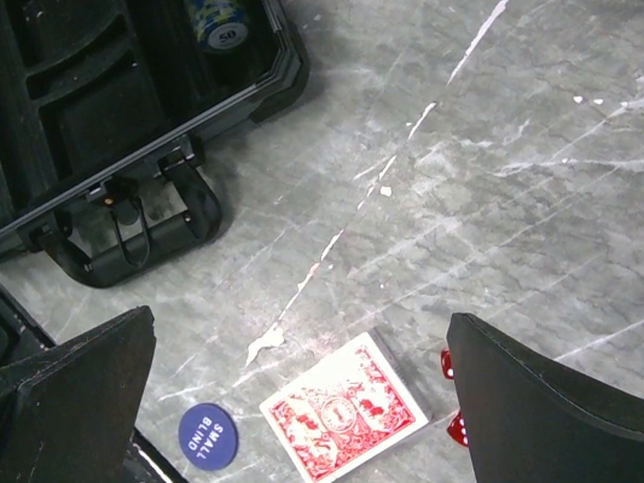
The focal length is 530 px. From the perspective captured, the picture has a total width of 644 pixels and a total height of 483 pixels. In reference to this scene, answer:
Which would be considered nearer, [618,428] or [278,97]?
[618,428]

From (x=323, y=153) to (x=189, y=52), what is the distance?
0.418ft

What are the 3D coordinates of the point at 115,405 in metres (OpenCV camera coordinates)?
(-0.048, 0.038, 0.120)

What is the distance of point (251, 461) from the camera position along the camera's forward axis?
0.362 m

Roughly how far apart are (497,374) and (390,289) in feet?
0.748

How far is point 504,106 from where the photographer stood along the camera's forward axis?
1.035ft

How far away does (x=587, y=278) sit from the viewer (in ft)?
0.975

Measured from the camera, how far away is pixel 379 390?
0.316 meters

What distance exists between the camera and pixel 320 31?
1.167 feet

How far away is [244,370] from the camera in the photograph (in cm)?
36.7

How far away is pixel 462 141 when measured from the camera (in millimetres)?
323

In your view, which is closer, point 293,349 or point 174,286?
point 293,349

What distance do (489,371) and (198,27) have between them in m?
0.299

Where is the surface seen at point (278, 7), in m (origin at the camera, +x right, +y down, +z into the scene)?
(-0.026, -0.141, 0.320)

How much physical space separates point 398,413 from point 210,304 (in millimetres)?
153

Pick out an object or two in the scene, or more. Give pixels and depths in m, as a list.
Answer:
- red-backed card deck (343, 409): 0.323 m

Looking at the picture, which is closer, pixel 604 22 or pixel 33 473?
pixel 33 473

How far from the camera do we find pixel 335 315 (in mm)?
346
